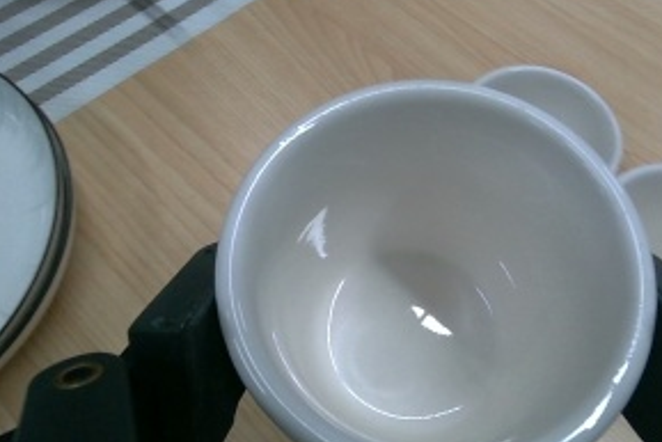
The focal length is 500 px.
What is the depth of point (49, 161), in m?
0.21
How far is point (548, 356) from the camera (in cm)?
8.2
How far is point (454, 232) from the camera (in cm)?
9.4
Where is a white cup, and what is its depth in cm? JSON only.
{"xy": [438, 275], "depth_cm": 9.7}
